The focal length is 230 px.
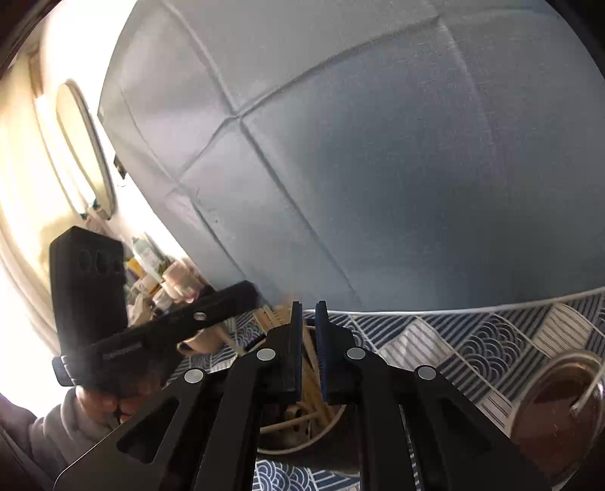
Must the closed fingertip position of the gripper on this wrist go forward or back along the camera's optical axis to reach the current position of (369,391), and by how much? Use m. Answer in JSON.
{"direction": "back", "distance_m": 0.072}

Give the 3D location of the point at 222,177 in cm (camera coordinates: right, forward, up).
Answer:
(-10.2, 27.5, 9.5)

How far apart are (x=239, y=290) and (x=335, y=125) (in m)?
0.149

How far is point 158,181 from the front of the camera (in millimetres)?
360

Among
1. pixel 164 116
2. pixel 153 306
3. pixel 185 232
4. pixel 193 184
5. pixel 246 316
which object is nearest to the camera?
pixel 164 116

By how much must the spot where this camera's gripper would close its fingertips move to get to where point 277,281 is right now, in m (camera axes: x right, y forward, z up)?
(-0.043, 0.260, -0.013)

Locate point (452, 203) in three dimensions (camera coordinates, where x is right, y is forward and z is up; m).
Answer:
(0.131, 0.170, 0.042)

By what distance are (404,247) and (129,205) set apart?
2.217ft

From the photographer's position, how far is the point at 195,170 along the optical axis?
29.1cm

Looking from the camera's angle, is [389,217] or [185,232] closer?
[389,217]

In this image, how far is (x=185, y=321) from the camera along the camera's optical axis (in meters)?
0.119

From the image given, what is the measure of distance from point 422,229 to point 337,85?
0.494ft

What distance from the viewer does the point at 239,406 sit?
52 mm

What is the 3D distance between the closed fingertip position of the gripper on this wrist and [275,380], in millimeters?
62

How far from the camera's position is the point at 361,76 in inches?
5.30

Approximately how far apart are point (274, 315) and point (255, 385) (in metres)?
0.110

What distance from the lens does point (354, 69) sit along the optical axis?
0.133 metres

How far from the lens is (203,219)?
1.207 ft

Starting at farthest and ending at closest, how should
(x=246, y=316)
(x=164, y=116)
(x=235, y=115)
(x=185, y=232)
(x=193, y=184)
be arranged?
(x=246, y=316)
(x=185, y=232)
(x=193, y=184)
(x=164, y=116)
(x=235, y=115)

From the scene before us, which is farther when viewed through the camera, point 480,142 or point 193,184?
point 193,184

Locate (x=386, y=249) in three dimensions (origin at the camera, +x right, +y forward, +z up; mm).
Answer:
(91, 241, 2)

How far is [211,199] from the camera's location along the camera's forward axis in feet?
1.046

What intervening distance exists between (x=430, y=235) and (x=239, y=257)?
0.301m

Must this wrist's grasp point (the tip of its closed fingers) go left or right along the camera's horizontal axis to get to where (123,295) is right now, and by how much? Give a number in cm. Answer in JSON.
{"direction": "left", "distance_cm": 15.8}

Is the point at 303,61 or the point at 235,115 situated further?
the point at 235,115

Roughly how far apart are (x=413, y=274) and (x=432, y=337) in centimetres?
9.2

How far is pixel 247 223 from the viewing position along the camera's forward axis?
0.318 m
